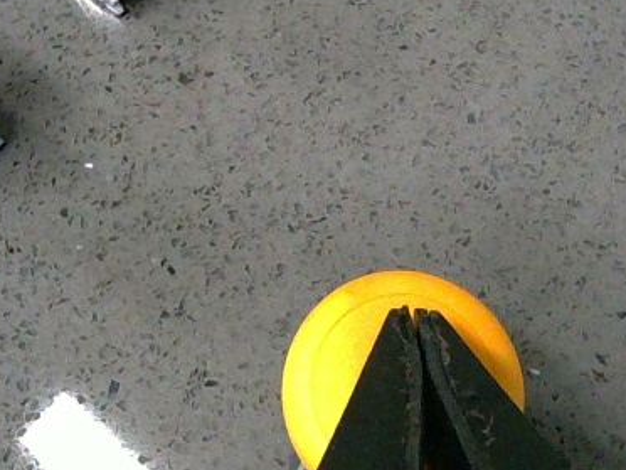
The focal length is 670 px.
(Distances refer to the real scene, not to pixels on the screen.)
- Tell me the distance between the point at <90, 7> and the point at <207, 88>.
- about 5.2 cm
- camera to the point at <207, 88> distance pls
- about 20.8 cm
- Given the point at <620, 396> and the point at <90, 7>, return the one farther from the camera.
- the point at <90, 7>
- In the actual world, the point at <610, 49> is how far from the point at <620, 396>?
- about 10.6 cm
